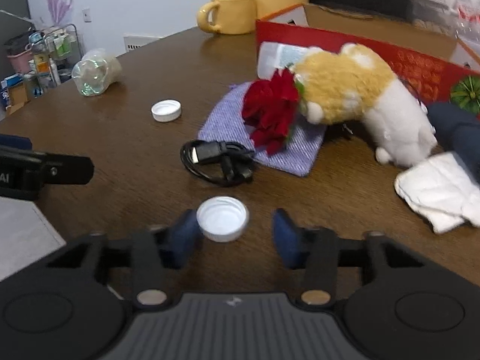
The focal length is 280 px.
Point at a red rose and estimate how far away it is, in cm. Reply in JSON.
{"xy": [271, 112], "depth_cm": 18.9}
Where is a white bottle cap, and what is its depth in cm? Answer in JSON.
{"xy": [223, 218], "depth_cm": 16.5}
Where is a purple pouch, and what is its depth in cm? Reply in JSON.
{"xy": [302, 154], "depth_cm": 20.8}
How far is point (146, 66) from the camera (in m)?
0.41
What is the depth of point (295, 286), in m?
0.14
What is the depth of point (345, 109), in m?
0.19
